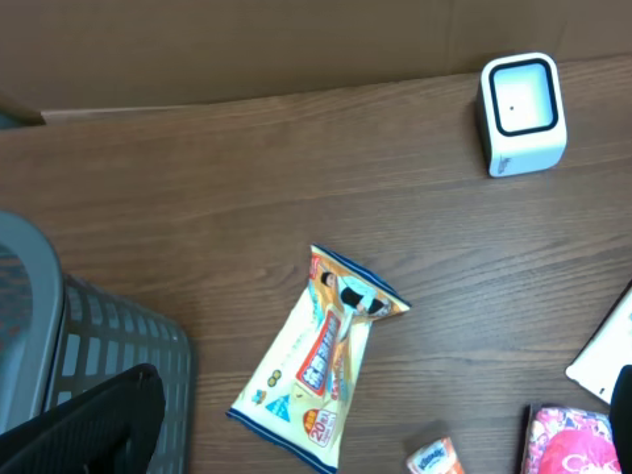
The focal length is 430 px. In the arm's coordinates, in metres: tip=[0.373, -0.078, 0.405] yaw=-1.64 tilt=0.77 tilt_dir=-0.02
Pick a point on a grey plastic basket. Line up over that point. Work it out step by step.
Grey plastic basket: at (52, 335)
Where the gripper would land: (395, 380)
Offset right in the image ~ -0.198 m
Offset up in the image ~ 0.024 m
Image right, in the arm's axes = (cos(yaw), sin(yaw)) = (cos(-1.64), sin(-1.64)) = (-0.069, -0.998)
Image up, in the arm's axes = (-sin(yaw), cos(yaw)) = (0.998, -0.069)
Move = offset right * image right + offset up * image up = -0.198 * (-0.069, -0.998) + 0.024 * (0.998, -0.069) = (0.038, 0.196) m
Target = tip + move = (0.373, -0.078) + (0.038, 0.196) = (0.411, 0.118) m
Distance to move = sqrt(0.038**2 + 0.196**2) = 0.200 m
Lined up before moving (within 0.02 m)? 0.200 >= 0.02, so no
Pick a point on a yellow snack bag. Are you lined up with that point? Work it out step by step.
Yellow snack bag: at (291, 403)
Where the gripper would land: (395, 380)
Offset right in the image ~ -0.113 m
Offset up in the image ~ -0.025 m
Image right, in the arm's axes = (cos(yaw), sin(yaw)) = (cos(-1.64), sin(-1.64)) = (-0.069, -0.998)
Image up, in the arm's axes = (-sin(yaw), cos(yaw)) = (0.998, -0.069)
Move = offset right * image right + offset up * image up = -0.113 * (-0.069, -0.998) + (-0.025) * (0.998, -0.069) = (-0.017, 0.114) m
Target = tip + move = (0.373, -0.078) + (-0.017, 0.114) = (0.356, 0.036) m
Distance to move = sqrt((-0.017)**2 + 0.114**2) = 0.115 m
Lined up (within 0.02 m)? 0.115 >= 0.02, so no
